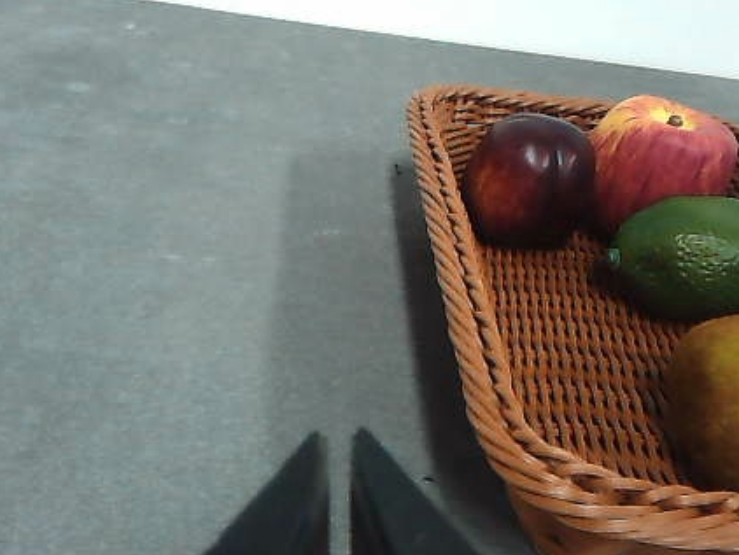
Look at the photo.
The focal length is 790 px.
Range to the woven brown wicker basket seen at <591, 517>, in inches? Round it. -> Around 8 in
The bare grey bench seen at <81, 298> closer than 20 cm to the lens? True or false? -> False
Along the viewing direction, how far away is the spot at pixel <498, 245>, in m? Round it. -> Around 0.40 m
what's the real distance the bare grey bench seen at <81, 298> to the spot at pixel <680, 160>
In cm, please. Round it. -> Around 27 cm
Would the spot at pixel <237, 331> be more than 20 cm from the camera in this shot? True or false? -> True
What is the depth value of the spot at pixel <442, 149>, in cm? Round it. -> Around 37 cm
